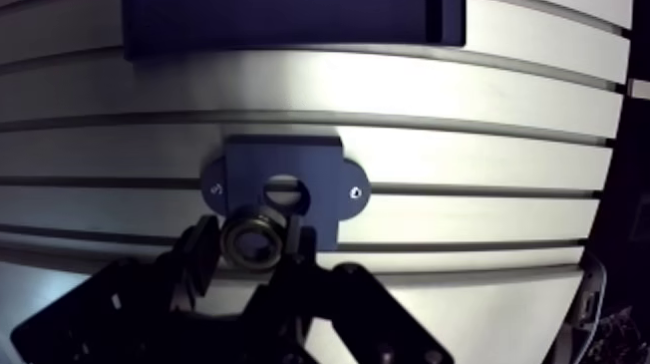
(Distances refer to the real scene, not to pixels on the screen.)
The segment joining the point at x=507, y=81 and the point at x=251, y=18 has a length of 183 mm.
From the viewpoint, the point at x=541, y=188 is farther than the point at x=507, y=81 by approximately 38 mm.
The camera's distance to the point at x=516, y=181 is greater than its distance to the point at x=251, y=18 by 55 mm.
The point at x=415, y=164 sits 270 mm from the camera.
